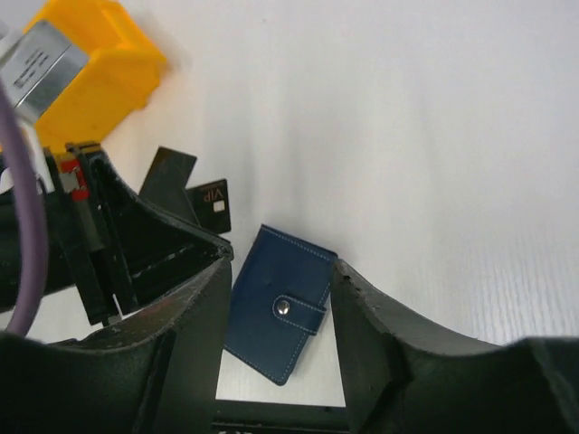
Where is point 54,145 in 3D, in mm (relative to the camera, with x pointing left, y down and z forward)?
(247, -79, 368)

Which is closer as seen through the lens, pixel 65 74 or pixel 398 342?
pixel 398 342

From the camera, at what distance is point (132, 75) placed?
0.364 m

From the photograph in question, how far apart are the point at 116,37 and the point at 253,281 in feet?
1.148

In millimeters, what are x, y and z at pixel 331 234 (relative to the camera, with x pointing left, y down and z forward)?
(-35, 12, 291)

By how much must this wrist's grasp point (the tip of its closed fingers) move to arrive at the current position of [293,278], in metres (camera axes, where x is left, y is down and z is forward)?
(-0.007, 0.026, 0.128)

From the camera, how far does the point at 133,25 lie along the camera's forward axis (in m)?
0.387

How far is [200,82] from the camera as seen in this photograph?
0.379 m

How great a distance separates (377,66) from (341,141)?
0.250 ft

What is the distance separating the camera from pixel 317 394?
0.266m

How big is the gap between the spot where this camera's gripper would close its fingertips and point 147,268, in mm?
114

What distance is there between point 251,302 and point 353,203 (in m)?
0.114

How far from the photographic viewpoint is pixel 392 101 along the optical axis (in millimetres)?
301

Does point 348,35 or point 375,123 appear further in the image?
point 348,35

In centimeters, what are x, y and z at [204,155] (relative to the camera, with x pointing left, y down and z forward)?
(8.4, -6.4, 35.3)

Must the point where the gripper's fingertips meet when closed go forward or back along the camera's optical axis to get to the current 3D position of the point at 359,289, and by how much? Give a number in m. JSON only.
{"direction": "back", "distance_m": 0.041}

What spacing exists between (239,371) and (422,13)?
0.348 metres

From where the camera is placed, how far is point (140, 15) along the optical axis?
17.29 inches

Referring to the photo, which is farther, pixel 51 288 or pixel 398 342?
pixel 51 288

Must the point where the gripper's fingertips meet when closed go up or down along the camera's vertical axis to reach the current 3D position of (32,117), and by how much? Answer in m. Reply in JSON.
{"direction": "up", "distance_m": 0.066}

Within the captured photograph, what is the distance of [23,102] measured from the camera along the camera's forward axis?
15.6 cm

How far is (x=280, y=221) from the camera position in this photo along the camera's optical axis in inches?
12.18

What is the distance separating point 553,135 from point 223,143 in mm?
273

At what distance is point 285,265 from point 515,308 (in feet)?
0.538

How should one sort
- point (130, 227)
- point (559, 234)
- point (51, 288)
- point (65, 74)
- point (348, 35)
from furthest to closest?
point (348, 35)
point (559, 234)
point (130, 227)
point (51, 288)
point (65, 74)

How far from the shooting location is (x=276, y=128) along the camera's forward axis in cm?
33.3

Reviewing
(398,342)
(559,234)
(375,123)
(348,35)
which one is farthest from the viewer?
(348,35)
